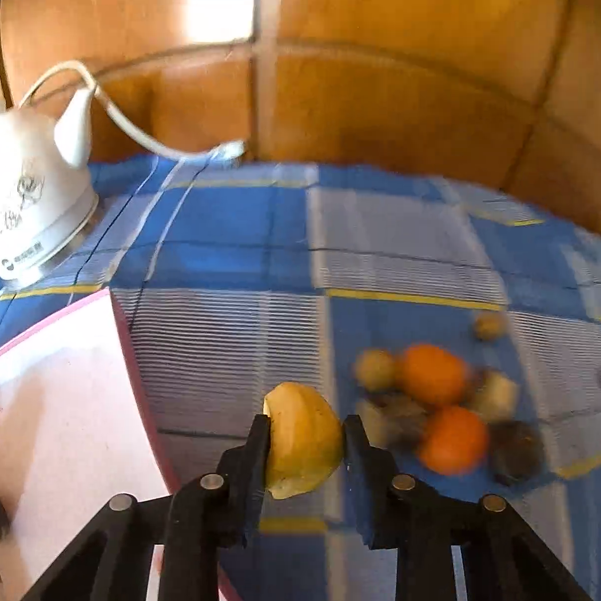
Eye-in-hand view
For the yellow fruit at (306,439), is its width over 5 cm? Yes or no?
no
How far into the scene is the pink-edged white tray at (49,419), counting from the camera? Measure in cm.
14.7 cm
